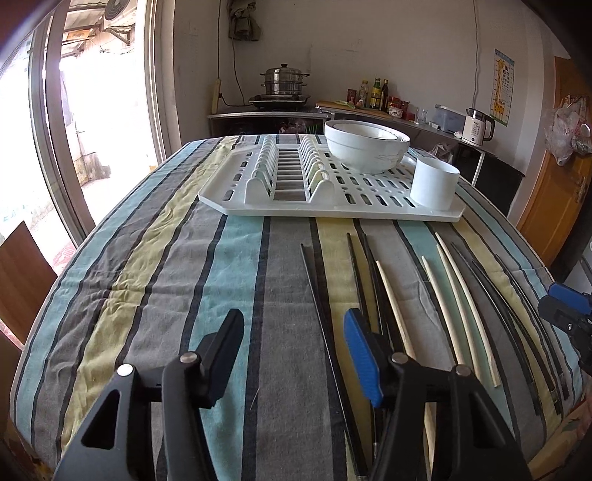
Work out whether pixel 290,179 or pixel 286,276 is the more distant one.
pixel 290,179
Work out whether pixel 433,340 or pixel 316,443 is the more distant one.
pixel 433,340
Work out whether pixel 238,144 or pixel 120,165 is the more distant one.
pixel 120,165
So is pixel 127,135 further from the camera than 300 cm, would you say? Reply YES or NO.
NO
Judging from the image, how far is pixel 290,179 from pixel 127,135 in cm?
roughly 195.5 cm
